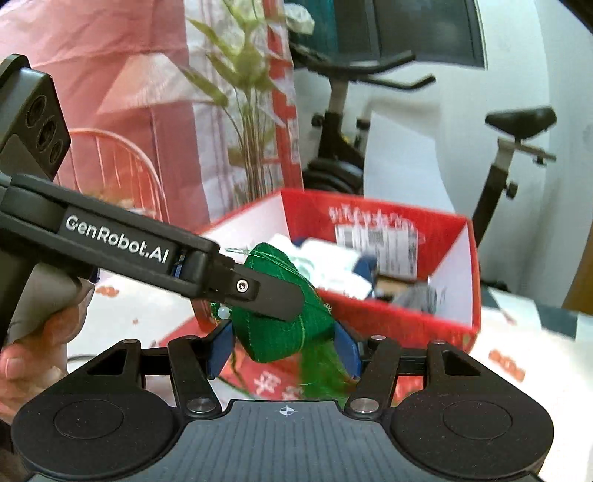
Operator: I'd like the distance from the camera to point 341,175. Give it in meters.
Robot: around 0.924 m
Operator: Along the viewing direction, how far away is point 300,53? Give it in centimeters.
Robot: around 71.1 cm
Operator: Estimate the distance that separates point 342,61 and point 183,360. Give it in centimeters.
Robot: around 143.7 cm
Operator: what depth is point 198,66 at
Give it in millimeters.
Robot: around 505 mm
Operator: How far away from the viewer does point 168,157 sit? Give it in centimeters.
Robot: around 53.4 cm
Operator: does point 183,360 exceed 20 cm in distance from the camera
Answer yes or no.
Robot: no
